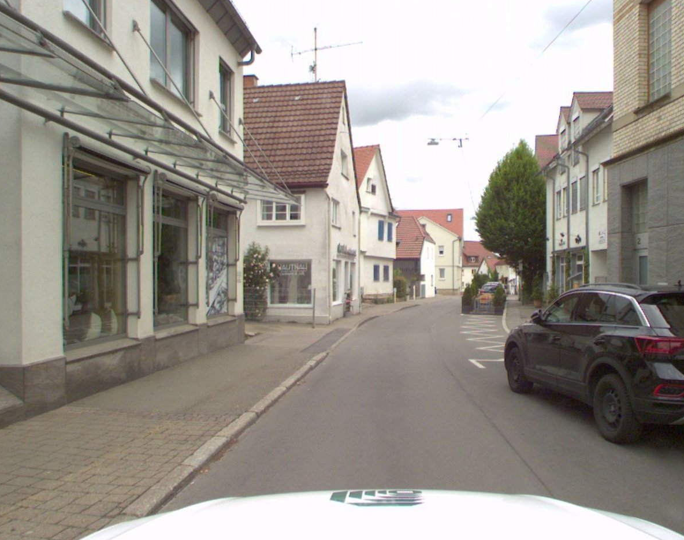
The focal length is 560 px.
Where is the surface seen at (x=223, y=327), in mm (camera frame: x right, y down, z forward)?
(-2559, 1237, 12354)

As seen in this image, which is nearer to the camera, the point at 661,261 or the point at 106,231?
the point at 106,231

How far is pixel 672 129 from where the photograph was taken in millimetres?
9875

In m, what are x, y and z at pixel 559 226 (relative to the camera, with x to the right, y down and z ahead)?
(11.76, -2.33, 29.61)

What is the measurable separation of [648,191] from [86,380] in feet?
33.0

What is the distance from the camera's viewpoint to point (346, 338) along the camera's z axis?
52.6 feet

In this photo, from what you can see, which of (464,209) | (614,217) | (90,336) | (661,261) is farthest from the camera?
(464,209)

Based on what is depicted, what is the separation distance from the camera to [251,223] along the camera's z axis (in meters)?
20.7

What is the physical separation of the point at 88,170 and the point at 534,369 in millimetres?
6416

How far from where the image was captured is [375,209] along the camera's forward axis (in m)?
36.6

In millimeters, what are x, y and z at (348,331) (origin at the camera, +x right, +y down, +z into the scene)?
(266, 1966, 18081)

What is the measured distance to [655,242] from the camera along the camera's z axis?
10202 mm

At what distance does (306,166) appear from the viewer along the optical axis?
2087 cm

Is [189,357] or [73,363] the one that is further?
[189,357]

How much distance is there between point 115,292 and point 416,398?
4.80 metres

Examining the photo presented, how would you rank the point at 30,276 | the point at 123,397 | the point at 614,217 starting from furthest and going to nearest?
the point at 614,217 > the point at 123,397 > the point at 30,276

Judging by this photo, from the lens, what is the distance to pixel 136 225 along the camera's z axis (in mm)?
8670

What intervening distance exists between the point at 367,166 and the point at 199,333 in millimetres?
25494

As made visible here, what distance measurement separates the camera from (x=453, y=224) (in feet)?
255

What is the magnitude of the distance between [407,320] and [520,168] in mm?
17000

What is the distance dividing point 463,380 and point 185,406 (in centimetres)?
436

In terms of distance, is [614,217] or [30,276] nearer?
[30,276]

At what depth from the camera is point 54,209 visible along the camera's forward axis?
6.64 m
